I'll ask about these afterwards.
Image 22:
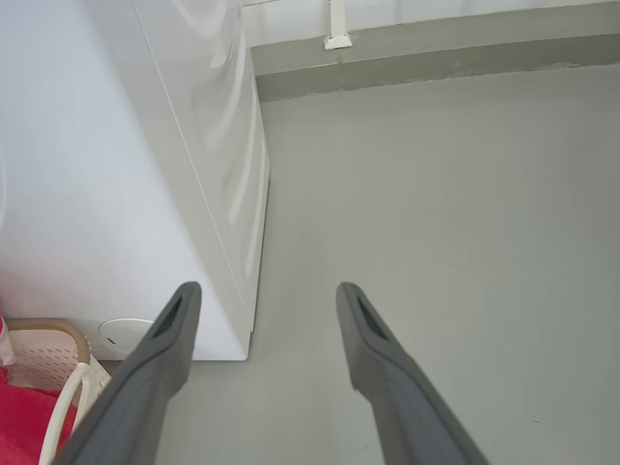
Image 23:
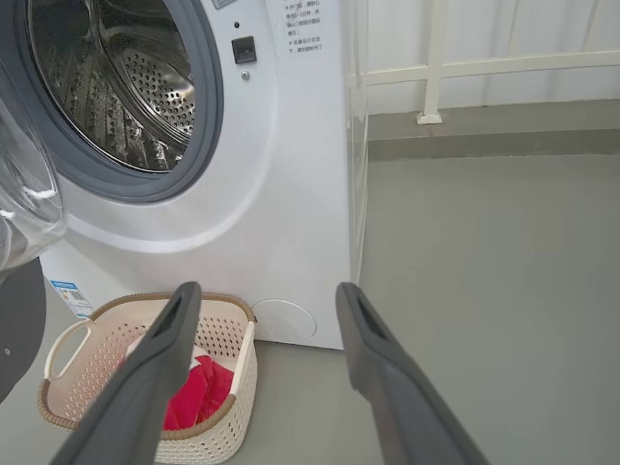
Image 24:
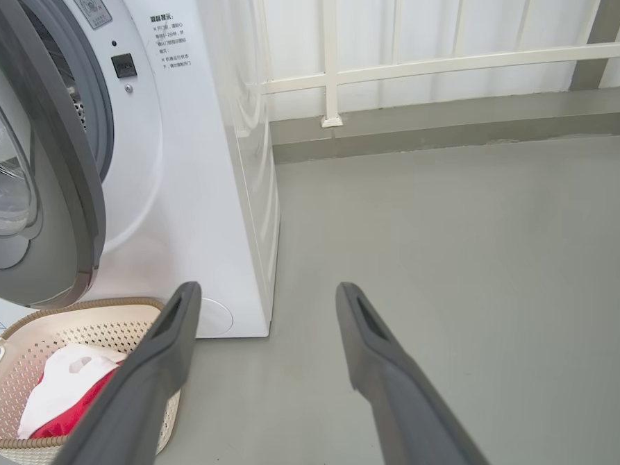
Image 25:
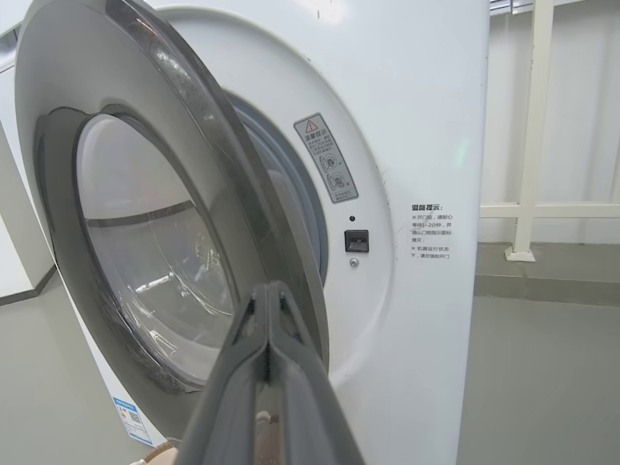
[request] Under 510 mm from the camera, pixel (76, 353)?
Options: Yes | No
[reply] No
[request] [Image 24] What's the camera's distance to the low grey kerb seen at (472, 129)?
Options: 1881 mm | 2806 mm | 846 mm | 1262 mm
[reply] 1262 mm
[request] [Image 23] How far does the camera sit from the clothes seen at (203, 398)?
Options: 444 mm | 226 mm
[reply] 444 mm
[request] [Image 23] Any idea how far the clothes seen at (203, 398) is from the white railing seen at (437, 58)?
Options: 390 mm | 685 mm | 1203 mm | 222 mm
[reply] 1203 mm
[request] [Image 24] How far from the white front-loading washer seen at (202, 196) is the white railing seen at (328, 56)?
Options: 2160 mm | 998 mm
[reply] 998 mm
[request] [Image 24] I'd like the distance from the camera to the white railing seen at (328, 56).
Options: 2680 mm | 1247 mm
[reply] 1247 mm
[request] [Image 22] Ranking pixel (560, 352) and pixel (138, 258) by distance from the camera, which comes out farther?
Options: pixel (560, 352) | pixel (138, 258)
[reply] pixel (560, 352)
